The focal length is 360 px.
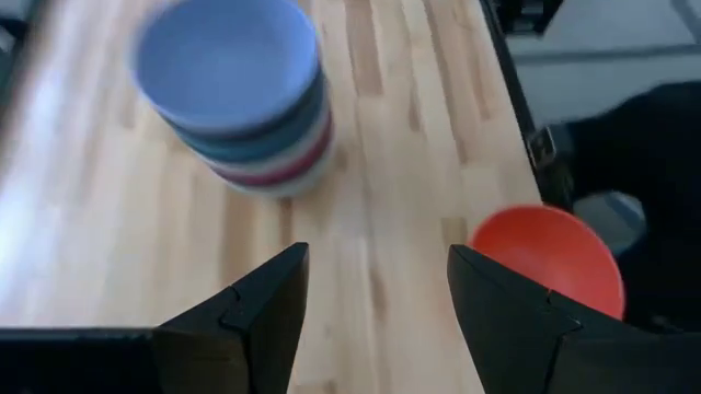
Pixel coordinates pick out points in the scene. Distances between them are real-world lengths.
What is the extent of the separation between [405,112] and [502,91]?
152mm

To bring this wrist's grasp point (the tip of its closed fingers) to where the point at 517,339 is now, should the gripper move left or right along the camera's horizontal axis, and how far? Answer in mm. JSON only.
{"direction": "right", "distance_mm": 23}

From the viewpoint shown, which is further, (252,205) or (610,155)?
(610,155)

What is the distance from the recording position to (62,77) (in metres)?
0.528

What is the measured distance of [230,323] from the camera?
0.198 ft

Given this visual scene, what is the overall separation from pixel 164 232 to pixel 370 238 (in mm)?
252

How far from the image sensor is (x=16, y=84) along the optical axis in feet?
1.708

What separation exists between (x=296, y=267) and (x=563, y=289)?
0.406 m

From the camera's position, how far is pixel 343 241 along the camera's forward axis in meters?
0.432

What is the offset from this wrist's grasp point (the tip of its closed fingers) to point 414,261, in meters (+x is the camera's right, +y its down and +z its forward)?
(0.063, 0.053, 0.314)

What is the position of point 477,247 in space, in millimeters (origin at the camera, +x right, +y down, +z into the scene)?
(136, 52, 388)

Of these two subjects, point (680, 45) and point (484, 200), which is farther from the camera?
point (680, 45)

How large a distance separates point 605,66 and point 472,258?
2136 millimetres

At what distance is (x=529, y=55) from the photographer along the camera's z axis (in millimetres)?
1734

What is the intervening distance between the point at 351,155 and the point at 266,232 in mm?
150

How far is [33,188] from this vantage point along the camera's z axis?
455 millimetres

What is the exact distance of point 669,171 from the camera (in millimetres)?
615

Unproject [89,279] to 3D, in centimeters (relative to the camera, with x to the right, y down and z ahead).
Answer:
(-30.9, 9.3, 41.1)

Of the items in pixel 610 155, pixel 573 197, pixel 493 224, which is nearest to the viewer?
pixel 493 224

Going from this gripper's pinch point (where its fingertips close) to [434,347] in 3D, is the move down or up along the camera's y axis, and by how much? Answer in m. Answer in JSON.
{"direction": "down", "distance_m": 0.143}

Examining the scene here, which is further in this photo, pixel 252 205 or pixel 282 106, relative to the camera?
pixel 252 205

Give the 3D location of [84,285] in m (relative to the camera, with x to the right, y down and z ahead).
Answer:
(-0.312, 0.099, 0.408)

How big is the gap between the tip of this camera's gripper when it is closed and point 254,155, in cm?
22.1

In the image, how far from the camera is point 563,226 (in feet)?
1.233

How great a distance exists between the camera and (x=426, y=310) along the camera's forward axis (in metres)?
0.402

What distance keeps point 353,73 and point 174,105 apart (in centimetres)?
32.1

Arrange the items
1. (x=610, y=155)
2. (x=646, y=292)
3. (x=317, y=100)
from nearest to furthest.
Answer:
1. (x=317, y=100)
2. (x=646, y=292)
3. (x=610, y=155)
